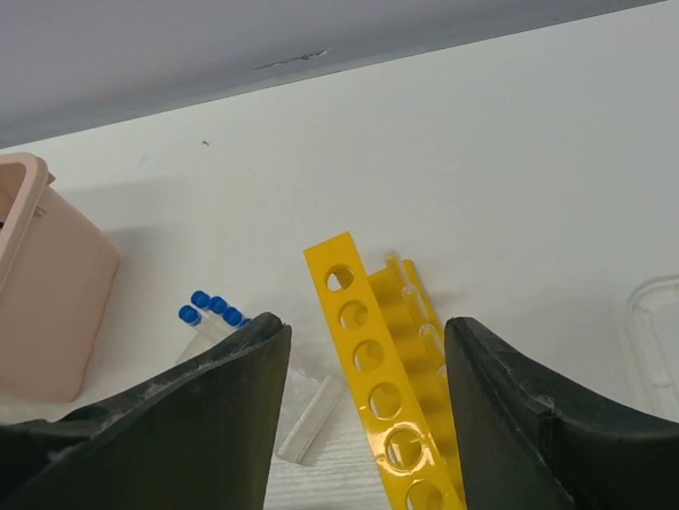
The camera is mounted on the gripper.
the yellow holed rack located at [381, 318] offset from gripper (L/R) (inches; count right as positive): +0.3
